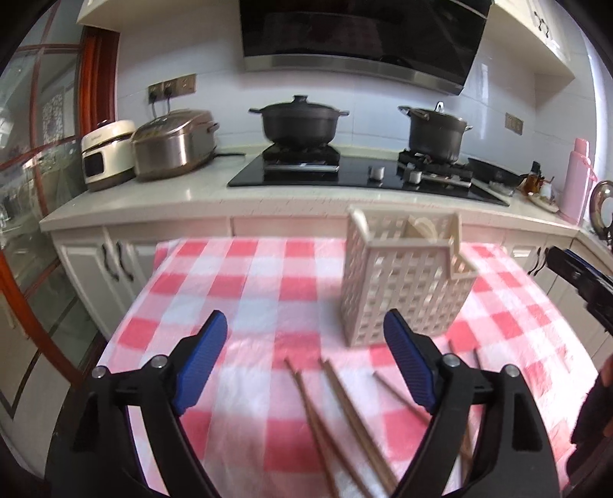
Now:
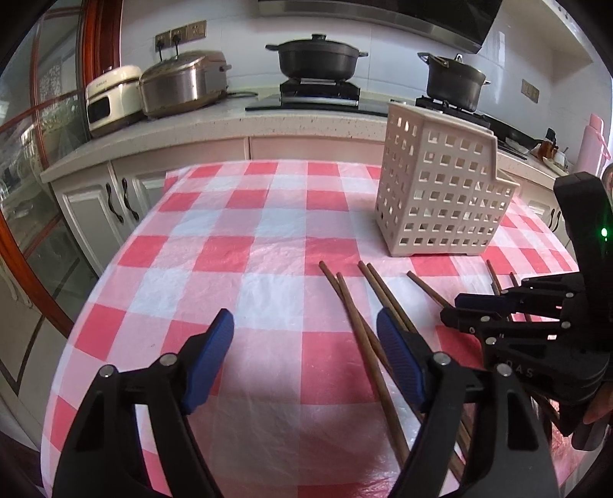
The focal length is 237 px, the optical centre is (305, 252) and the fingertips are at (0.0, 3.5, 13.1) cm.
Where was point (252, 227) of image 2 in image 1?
[230, 319]
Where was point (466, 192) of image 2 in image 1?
[419, 294]
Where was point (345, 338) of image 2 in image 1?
[301, 425]
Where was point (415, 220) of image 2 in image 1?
[370, 321]
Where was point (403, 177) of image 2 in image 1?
[356, 288]
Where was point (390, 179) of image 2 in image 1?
[349, 281]
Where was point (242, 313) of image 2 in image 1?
[219, 401]
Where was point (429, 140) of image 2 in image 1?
[376, 261]
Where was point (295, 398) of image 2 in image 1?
[261, 467]
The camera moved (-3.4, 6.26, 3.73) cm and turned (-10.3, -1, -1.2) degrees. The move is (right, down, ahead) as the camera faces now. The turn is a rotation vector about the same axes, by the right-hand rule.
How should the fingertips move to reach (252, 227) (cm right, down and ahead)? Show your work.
Match in image 1: (230, 319)
Lens distortion: too large to triangulate
Depth by eye ≈ 27.3 cm
Right of the camera = (x - centre x) · depth / focal length = (252 - 305) · 27.3 / 237 = -6.1 cm
Down from the camera = (y - centre y) · depth / focal length = (227 - 252) · 27.3 / 237 = -2.9 cm
Offset = (right, down, depth) - fingertips = (-6.1, -2.9, 27.3) - (0.0, 3.5, 13.1) = (-6.1, -6.4, 14.2) cm
Would closing now pinch that exact spot? no
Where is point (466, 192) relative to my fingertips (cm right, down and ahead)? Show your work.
Match in image 1: (419, 294)
Lens distortion: too large to triangulate
Depth by eye ≈ 18.2 cm
Right of the camera ≈ 15.3 cm
Down from the camera ≈ -5.7 cm
Offset = (right, down, depth) - fingertips = (15.3, -5.7, 18.2) - (0.0, 3.5, 13.1) = (15.3, -9.2, 5.1) cm
Would closing now pinch that exact spot? no
